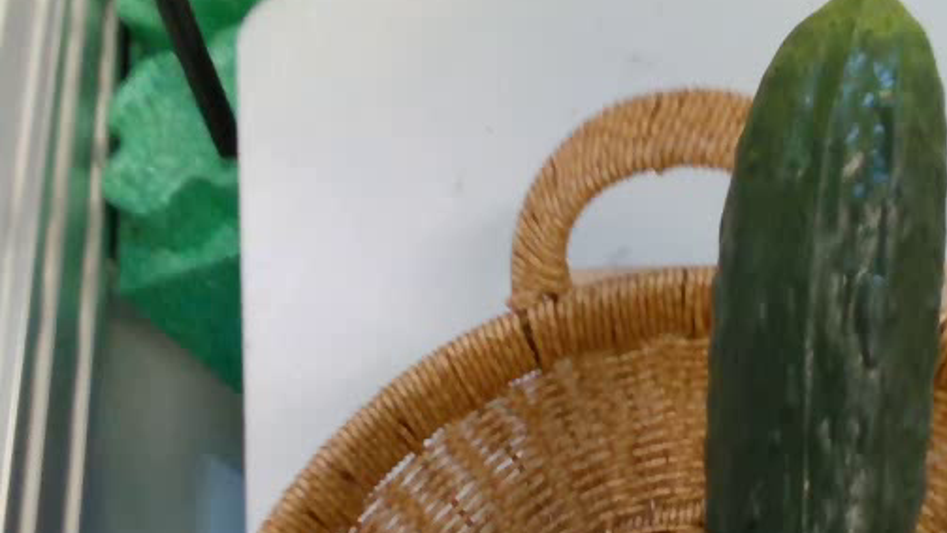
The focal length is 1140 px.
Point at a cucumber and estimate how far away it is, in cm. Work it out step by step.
Position in the image: (825, 315)
Endpoints: (711, 366), (933, 379)
Span in pixels = sqrt((933 - 711)^2 + (379 - 366)^2) = 222 px
Physical span ≈ 3.2 cm
Depth = focal length * physical span / span in pixels = 1140 * 3.2 / 222 = 16.4 cm
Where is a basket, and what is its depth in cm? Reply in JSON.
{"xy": [499, 511], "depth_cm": 36.8}
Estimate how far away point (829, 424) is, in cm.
15.8
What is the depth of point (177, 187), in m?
0.65
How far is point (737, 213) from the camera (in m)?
0.16
